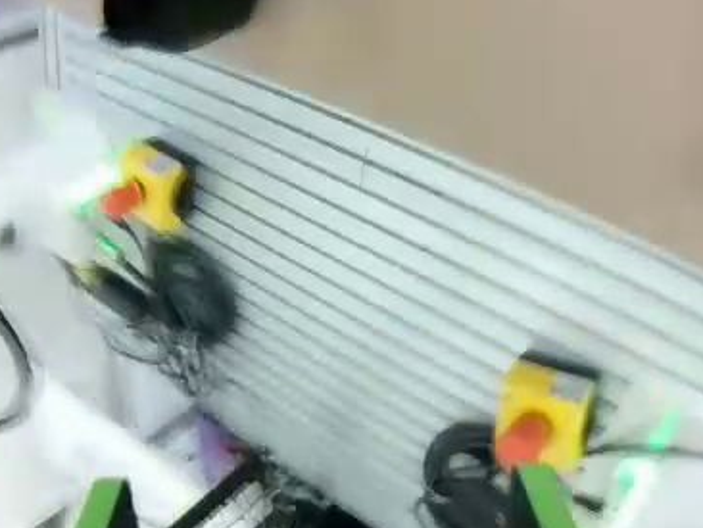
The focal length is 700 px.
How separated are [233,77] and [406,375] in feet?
1.160

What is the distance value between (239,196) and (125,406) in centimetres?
55.6

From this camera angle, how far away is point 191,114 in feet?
2.435

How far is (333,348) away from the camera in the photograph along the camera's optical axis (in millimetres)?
777

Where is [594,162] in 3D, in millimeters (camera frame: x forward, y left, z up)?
(359, -131, 55)

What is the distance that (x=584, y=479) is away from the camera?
591 mm

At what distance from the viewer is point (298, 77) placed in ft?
1.481

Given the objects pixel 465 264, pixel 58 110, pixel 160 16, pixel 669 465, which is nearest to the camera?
pixel 160 16

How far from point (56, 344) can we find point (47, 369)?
5.0 centimetres

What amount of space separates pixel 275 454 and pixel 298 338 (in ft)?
0.768

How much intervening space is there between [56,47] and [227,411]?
563 mm

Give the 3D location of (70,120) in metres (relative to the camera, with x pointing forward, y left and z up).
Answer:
(0.841, 0.362, 0.189)

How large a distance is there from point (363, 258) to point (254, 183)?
147mm

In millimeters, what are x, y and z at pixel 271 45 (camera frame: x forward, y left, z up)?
(452, 52, 147)

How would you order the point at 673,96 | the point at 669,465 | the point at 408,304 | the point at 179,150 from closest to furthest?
1. the point at 673,96
2. the point at 669,465
3. the point at 408,304
4. the point at 179,150

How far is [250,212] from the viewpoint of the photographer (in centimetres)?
75.2

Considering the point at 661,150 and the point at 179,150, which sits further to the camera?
the point at 179,150

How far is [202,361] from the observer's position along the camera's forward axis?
0.916 metres

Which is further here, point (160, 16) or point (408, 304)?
point (408, 304)

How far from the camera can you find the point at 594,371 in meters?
0.578

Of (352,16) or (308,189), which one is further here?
(308,189)

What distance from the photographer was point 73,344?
1090mm

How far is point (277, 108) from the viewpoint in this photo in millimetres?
664
